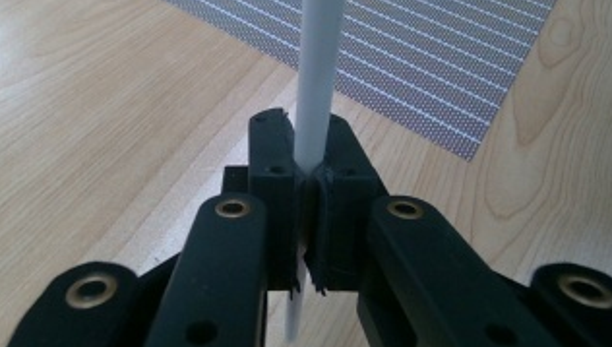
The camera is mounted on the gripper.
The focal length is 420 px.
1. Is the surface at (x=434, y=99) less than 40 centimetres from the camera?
Yes.
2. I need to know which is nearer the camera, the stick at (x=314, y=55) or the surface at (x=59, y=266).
The stick at (x=314, y=55), by the look of it.
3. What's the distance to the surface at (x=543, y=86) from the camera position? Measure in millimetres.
Somewhere near 221 millimetres.
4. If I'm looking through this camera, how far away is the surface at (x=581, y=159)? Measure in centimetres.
20 centimetres, roughly.
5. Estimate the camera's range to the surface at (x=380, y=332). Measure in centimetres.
I'd say 8 centimetres.
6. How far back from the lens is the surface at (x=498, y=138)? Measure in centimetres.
About 20 centimetres.
